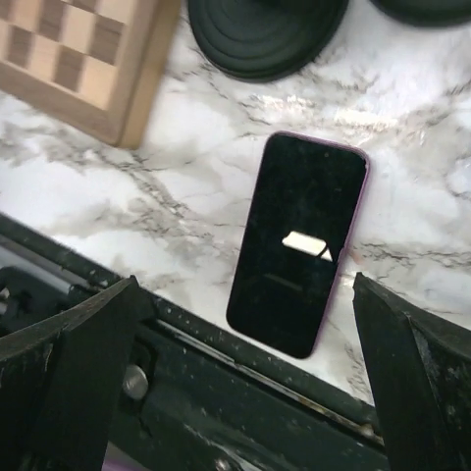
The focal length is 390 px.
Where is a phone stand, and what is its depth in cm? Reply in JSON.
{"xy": [255, 39], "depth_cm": 24.7}
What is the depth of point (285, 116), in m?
0.26
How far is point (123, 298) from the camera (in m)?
0.13
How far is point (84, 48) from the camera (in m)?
0.29
